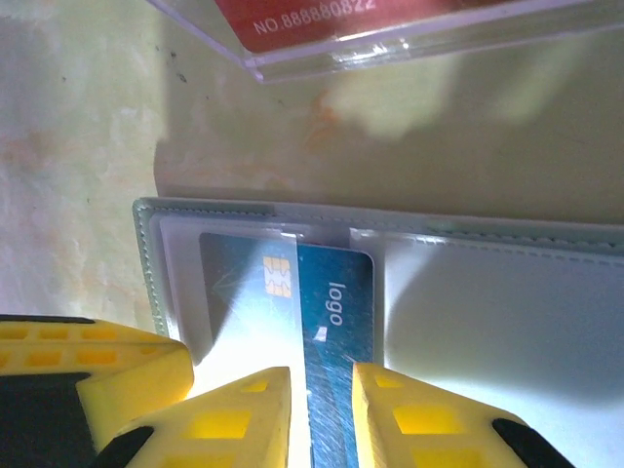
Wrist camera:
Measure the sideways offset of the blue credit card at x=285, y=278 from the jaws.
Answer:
1.0 cm to the left
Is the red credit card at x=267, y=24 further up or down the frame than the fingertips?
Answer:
up
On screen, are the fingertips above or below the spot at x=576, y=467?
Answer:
above
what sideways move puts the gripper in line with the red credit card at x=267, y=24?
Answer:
1.2 cm to the left
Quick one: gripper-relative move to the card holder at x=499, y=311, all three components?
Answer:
3.8 cm to the right, 2.3 cm up, 0.2 cm back
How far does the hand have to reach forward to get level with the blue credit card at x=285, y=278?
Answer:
roughly 1.9 cm
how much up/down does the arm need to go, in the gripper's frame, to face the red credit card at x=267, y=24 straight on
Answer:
7.9 cm up
